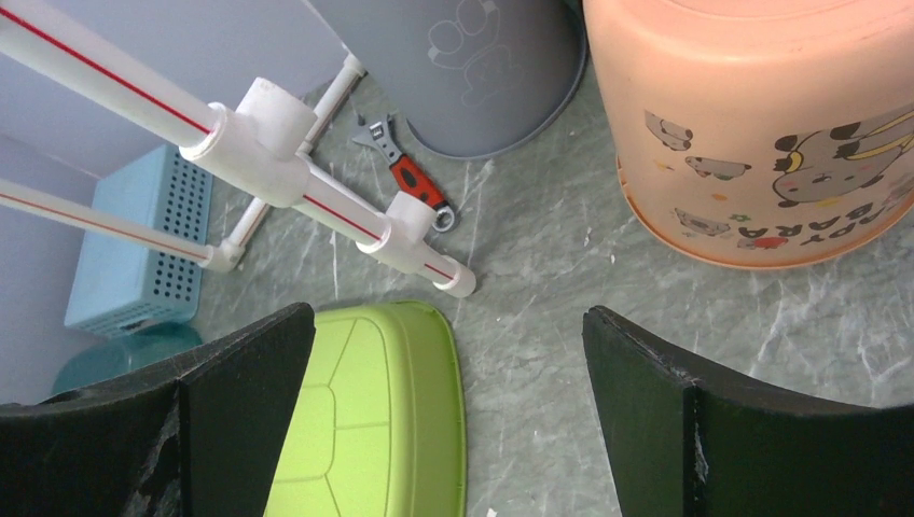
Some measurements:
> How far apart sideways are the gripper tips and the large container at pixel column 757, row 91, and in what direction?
13.8 cm to the right
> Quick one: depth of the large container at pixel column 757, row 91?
Approximately 21.0 cm
